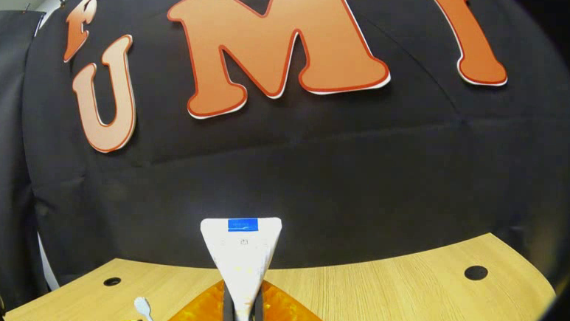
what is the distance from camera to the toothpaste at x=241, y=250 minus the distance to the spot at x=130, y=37 About -28.6 centimeters.
